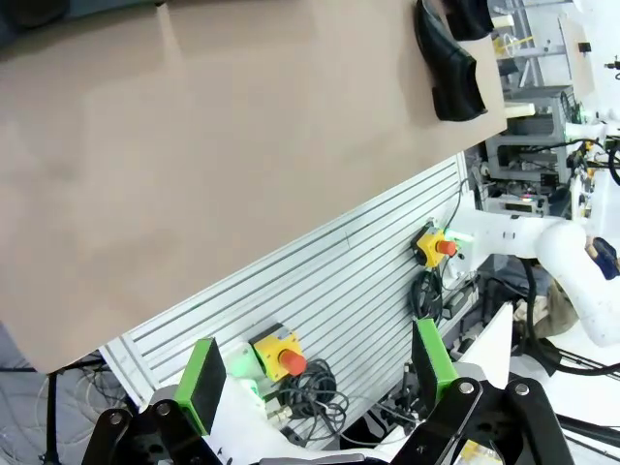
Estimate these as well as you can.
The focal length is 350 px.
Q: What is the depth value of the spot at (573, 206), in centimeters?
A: 207.3 centimeters.
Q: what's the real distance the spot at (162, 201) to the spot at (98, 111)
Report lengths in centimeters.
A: 12.9 centimeters.
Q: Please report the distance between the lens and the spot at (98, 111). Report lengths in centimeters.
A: 31.5 centimeters.
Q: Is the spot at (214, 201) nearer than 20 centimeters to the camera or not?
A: No.
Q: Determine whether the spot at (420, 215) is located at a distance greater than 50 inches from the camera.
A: No.
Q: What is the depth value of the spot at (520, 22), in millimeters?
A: 2941 millimeters.
